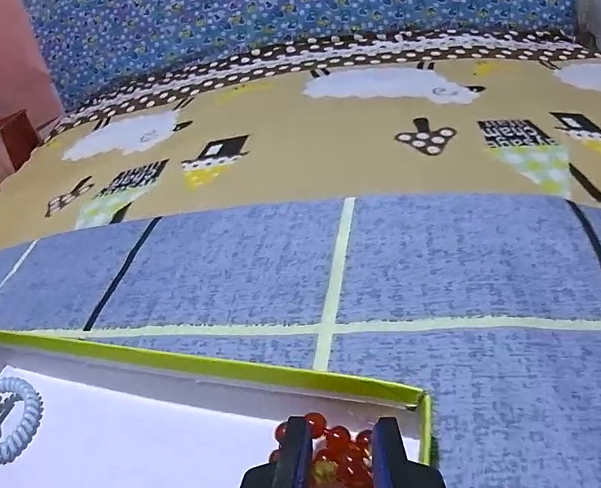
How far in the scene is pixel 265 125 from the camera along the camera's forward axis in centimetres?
69.5

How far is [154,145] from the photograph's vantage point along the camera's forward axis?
73.9 centimetres

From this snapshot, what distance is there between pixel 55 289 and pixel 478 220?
12.21 inches

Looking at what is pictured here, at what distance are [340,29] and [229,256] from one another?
1097 mm

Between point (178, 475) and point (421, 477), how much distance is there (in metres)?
0.116

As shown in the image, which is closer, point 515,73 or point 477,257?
point 477,257

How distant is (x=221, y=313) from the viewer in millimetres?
232

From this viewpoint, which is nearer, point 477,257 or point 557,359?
point 557,359

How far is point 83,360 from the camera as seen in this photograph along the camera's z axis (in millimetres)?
197

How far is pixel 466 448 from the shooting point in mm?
141

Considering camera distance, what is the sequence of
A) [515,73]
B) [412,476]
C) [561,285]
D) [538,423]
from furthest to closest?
[515,73] > [561,285] > [538,423] > [412,476]

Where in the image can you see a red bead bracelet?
[345, 476]

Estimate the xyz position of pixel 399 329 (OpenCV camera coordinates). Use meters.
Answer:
(0.047, 0.040, 0.198)

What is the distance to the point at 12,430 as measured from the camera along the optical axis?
7.45 inches

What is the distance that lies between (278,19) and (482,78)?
2.138 ft

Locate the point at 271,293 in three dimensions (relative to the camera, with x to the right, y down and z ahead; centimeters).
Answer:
(-1.6, 2.7, 23.7)

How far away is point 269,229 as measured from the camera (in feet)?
0.943

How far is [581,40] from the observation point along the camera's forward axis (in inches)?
39.08
